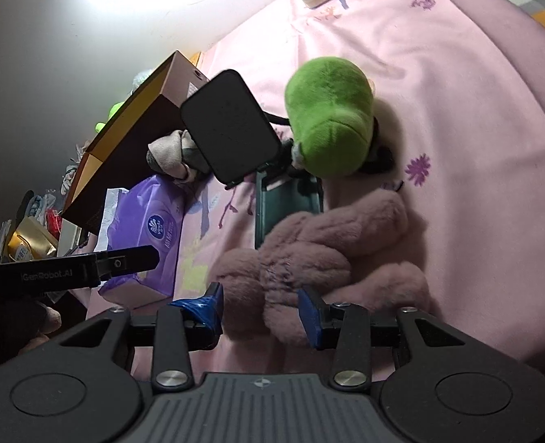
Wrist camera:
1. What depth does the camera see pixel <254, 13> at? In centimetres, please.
64.8 cm.
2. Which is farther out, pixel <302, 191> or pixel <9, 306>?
Pixel <302, 191>.
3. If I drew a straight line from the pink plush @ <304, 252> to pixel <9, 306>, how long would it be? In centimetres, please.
20.7 cm.
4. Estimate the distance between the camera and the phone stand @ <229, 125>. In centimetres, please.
23.5 cm.
